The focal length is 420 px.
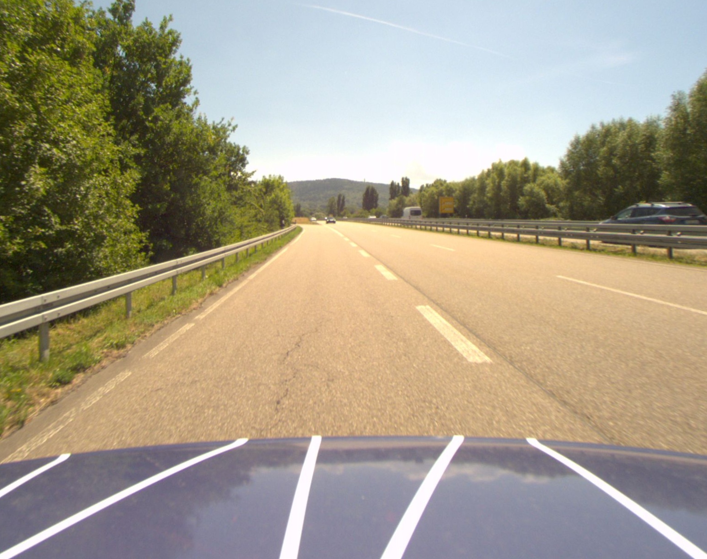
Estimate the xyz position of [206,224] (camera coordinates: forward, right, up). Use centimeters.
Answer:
(1561, -576, 214)

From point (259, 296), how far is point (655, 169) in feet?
154

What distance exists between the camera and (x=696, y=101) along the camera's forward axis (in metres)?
31.7

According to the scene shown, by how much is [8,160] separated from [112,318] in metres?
3.15

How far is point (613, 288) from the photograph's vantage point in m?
9.57

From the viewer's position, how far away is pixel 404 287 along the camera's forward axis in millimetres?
9819

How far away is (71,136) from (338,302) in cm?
568

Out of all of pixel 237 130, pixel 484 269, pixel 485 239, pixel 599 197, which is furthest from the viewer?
pixel 599 197

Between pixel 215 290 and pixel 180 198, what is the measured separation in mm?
5772

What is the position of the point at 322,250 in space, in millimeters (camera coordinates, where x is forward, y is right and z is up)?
(20242, -1615, 1434)

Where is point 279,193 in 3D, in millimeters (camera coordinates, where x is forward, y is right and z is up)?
(47541, -8893, 10140)

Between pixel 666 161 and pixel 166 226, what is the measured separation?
4057 cm

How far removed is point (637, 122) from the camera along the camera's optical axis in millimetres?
40856

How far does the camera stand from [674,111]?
33.8 meters

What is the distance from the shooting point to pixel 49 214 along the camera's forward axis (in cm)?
644

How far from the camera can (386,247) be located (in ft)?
69.9

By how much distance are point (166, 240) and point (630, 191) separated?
42714 millimetres

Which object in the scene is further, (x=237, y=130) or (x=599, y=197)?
(x=599, y=197)

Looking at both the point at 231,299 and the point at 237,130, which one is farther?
the point at 237,130

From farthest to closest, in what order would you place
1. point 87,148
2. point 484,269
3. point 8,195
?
point 484,269 > point 87,148 > point 8,195

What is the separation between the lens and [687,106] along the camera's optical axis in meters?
32.7

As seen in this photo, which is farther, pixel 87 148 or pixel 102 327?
pixel 87 148

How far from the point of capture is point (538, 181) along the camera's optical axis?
5665cm
